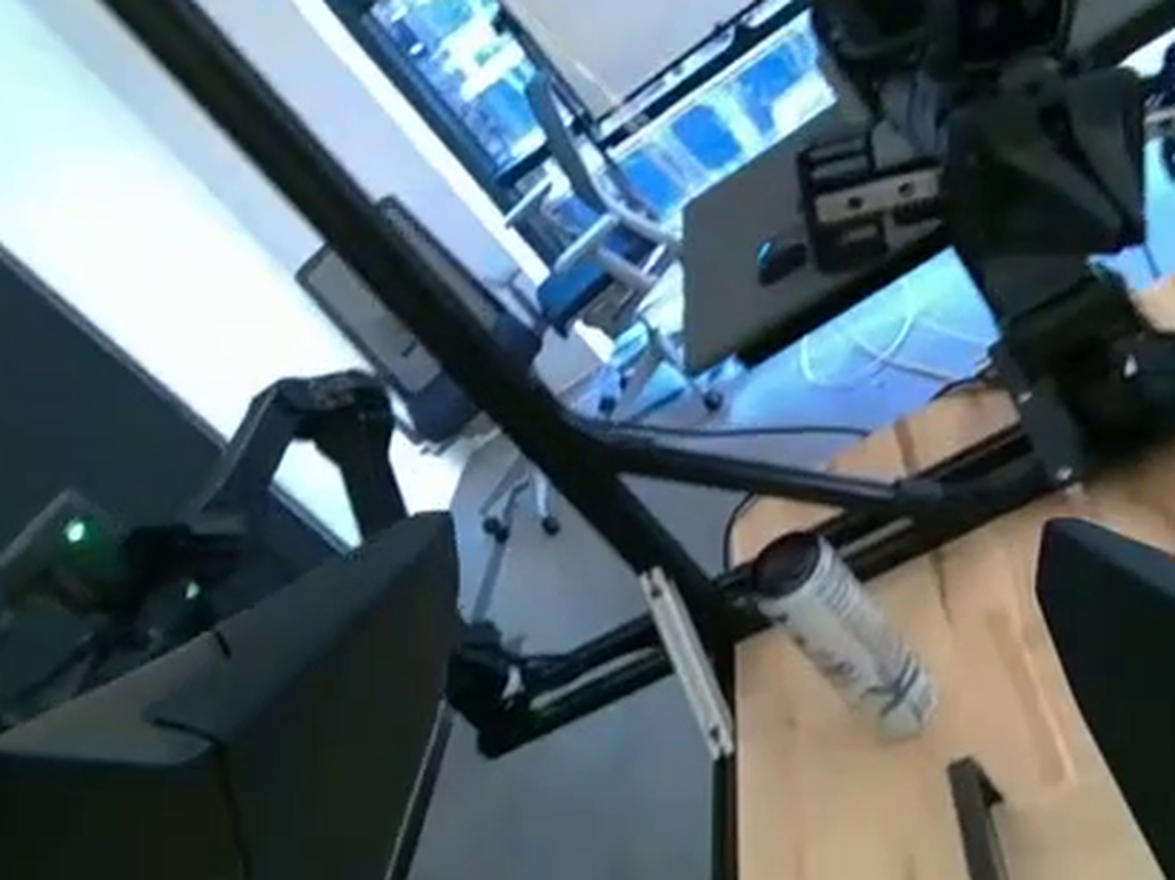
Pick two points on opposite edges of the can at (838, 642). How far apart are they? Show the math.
Real size ≈ 5.4 cm
Opposite edges: (815, 665), (877, 606)
Apparent size = √((877 - 815)² + (665 - 606)²) = 86 px
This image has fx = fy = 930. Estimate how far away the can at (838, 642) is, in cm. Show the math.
Distance from the camera = focal length · real size / apparent size = 930 · 5.4 / 86 = 58.4 cm
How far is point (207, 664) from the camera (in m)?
0.07
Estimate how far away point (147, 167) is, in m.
2.96
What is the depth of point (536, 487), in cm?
343.4
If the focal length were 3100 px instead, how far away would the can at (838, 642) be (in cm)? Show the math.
Distance from the camera = focal length · real size / apparent size = 3100 · 5.4 / 86 = 194.7 cm
